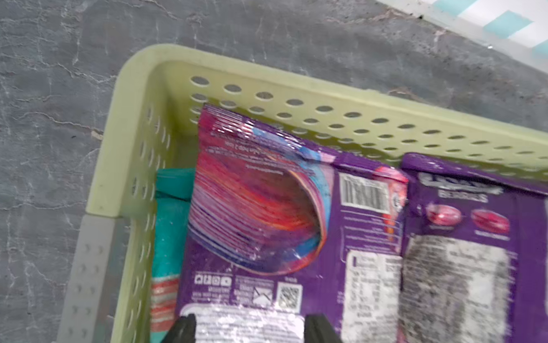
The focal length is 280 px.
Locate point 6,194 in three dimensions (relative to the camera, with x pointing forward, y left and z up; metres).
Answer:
(0.151, 0.160, -0.013)

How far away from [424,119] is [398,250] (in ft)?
0.23

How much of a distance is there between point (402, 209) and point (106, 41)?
216 mm

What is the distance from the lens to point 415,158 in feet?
0.60

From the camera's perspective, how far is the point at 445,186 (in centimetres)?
18.1

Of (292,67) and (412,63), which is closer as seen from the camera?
(292,67)

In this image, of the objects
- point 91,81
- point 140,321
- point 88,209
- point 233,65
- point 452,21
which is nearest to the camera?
point 88,209

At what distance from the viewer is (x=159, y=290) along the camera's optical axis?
0.14 metres

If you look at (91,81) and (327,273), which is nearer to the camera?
(327,273)

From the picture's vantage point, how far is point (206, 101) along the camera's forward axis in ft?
0.45

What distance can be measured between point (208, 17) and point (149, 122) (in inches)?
4.93

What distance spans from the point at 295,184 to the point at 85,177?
0.13 meters

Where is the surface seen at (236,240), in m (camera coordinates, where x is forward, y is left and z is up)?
(0.128, 0.018, -0.030)

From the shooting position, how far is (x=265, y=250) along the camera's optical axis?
0.431ft

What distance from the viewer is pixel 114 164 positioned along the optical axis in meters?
0.10

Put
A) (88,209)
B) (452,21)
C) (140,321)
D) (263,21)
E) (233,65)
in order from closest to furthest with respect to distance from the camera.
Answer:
(88,209), (233,65), (140,321), (263,21), (452,21)

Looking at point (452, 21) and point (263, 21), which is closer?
point (263, 21)

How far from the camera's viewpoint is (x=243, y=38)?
209mm

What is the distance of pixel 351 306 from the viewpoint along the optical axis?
0.14 meters

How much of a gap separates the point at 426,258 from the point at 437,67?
0.16m

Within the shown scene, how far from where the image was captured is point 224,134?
136 mm

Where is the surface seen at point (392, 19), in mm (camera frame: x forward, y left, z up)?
(250, -98, 119)

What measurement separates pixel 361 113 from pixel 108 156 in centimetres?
11.2
